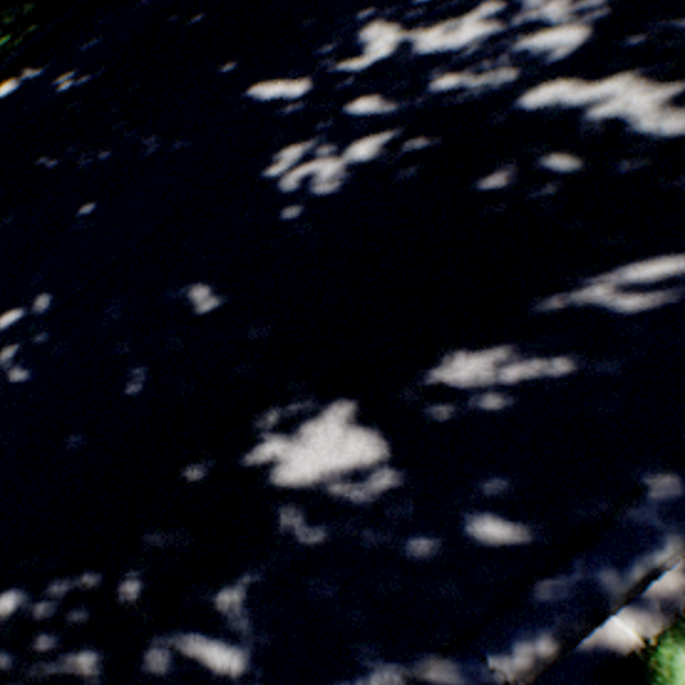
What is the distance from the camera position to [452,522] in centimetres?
392

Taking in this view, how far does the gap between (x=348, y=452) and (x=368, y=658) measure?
1156 mm

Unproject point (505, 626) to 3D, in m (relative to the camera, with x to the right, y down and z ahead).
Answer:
(0.71, 1.28, 3.53)

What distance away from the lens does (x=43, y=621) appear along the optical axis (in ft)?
14.0

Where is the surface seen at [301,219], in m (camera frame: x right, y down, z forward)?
(-0.32, -0.83, 5.74)

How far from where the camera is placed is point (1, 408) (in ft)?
18.3

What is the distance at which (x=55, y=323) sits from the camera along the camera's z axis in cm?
598

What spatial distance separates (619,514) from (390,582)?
3.52 ft

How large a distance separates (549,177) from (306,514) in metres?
2.57

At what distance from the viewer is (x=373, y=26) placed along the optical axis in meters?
6.97

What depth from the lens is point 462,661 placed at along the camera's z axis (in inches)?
137

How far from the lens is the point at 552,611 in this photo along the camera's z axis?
3.51 metres

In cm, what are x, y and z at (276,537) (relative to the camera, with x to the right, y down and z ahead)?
(-36, 106, 416)

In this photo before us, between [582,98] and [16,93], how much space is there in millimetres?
6253

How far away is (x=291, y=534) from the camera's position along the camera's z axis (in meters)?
4.14

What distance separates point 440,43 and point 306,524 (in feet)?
13.2

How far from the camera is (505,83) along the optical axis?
5902 mm
